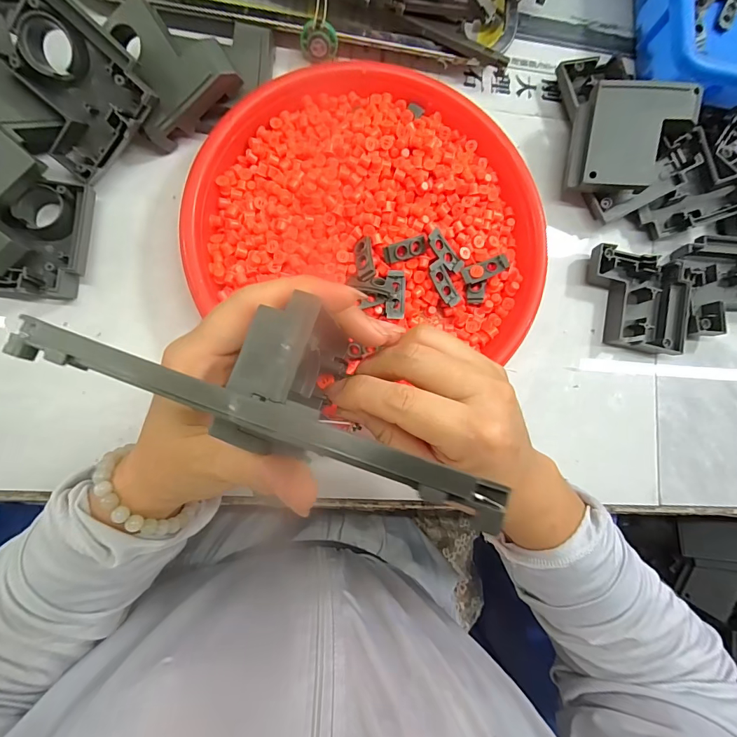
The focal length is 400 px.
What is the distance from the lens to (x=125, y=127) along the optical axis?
264 millimetres

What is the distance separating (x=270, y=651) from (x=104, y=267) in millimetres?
268

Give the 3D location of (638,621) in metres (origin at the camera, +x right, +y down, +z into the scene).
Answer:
(0.161, 0.151, 0.238)

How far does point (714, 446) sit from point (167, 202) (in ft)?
1.583

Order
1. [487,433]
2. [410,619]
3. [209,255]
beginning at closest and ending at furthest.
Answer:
[487,433] < [410,619] < [209,255]

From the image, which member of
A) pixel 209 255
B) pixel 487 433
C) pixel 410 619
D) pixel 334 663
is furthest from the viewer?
pixel 209 255

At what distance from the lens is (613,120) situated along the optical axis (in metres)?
0.301

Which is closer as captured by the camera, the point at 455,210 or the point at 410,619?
the point at 410,619

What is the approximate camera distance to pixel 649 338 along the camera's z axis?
33.4 cm

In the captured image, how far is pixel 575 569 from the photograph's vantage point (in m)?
0.225

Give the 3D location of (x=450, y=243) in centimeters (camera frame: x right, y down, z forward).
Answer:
(6.1, -9.3, 29.7)

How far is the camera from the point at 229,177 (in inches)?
11.13

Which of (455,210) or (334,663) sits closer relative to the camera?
(334,663)

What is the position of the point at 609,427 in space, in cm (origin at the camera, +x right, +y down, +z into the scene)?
(20.0, 4.9, 33.1)

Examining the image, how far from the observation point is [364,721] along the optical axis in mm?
170

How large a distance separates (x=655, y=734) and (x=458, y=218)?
33.2cm

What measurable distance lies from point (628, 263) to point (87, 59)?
42.0 centimetres

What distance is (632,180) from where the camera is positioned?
30.6 centimetres

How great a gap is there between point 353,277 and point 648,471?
0.289 meters

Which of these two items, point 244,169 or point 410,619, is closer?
point 410,619

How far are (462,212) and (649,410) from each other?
0.227 metres

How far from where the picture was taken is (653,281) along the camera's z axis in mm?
345

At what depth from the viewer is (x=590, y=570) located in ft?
0.746
